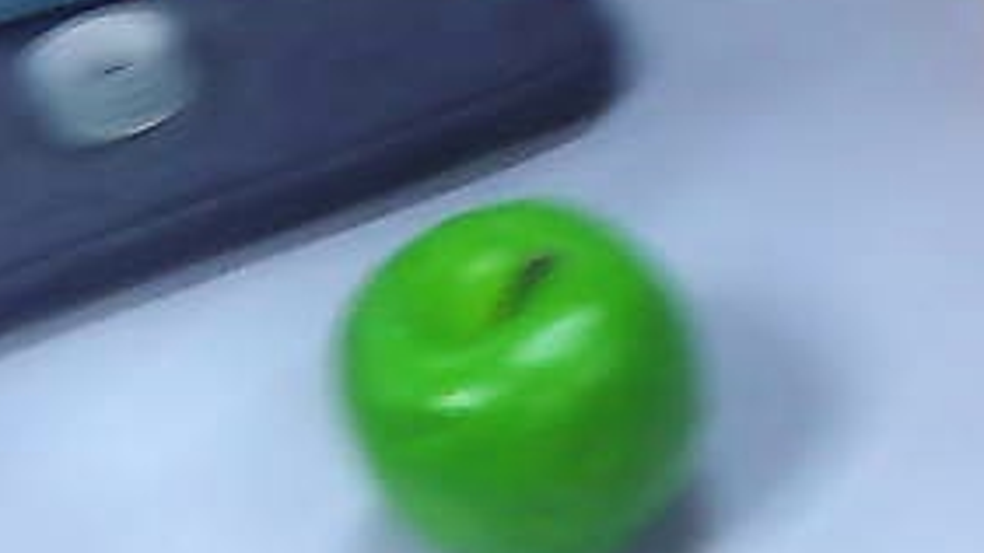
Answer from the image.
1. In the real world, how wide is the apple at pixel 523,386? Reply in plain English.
Width-wise, the apple at pixel 523,386 comes in at 8.2 centimetres.
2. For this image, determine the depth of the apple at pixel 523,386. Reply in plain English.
Relative to the camera, the apple at pixel 523,386 sits at a depth of 32.3 centimetres.
